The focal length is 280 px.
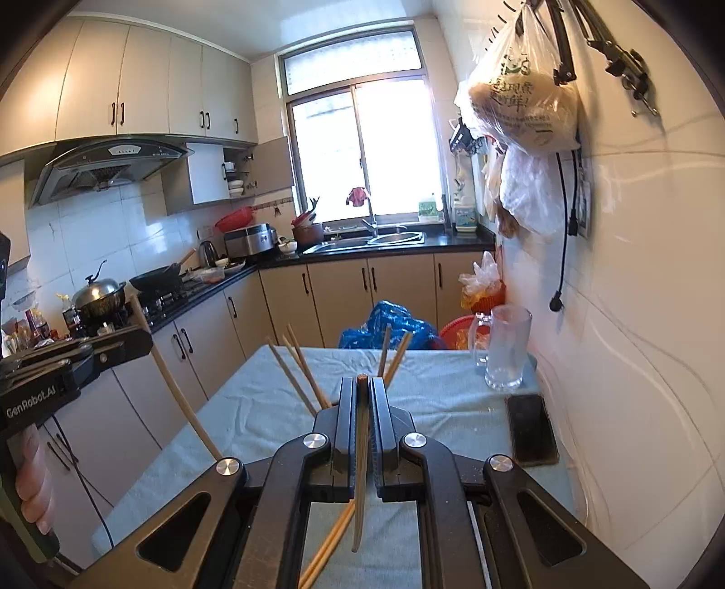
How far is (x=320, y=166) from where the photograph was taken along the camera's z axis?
78.28 inches

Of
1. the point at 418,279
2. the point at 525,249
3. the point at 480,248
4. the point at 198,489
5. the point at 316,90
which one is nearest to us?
the point at 198,489

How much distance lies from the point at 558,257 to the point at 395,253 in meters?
0.97

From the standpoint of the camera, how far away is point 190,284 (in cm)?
142.7

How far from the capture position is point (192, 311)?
3.886ft

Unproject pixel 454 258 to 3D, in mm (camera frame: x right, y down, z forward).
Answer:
(515, -291, 1405)

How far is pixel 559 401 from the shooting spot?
569 mm

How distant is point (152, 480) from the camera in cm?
33.5

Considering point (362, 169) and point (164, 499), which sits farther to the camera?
point (362, 169)

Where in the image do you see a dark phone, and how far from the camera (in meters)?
(531, 428), 0.369 meters

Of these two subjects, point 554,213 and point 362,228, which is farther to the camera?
point 362,228

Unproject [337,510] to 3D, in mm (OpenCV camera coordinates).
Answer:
(-28, 272, 314)

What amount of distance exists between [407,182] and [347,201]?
0.51 metres

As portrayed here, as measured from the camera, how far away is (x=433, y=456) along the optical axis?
68 millimetres

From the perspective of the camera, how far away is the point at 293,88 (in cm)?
172.2

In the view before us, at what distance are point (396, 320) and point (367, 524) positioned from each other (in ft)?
2.47

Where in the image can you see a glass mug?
(508, 347)

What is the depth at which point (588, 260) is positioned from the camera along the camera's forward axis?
0.42 m

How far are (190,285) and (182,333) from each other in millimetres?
449
